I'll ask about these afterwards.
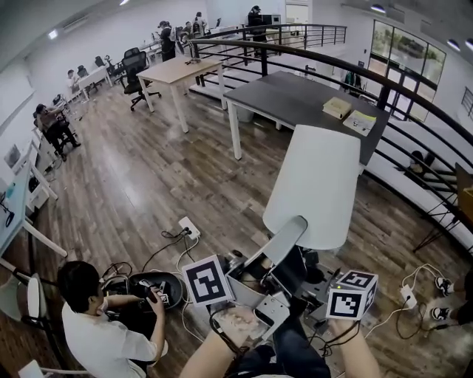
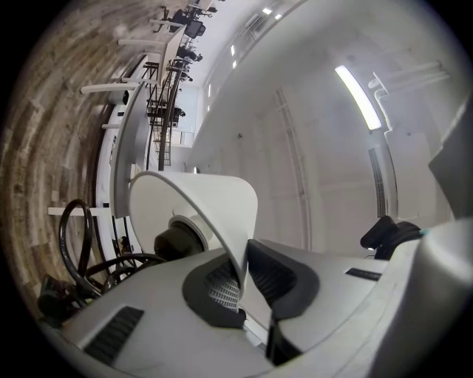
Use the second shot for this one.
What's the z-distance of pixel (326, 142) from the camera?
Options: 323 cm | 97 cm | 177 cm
177 cm

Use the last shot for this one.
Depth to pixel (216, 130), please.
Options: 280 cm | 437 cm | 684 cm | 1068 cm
437 cm

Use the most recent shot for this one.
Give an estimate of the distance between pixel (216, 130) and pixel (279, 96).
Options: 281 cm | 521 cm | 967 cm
281 cm

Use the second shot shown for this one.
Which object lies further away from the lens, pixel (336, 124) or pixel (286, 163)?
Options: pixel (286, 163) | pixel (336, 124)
pixel (286, 163)

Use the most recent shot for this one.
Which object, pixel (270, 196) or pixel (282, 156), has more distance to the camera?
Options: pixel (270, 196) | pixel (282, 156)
pixel (270, 196)

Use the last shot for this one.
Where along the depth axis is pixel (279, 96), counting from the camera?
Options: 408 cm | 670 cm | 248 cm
248 cm

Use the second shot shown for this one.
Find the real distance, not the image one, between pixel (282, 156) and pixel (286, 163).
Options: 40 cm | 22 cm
22 cm

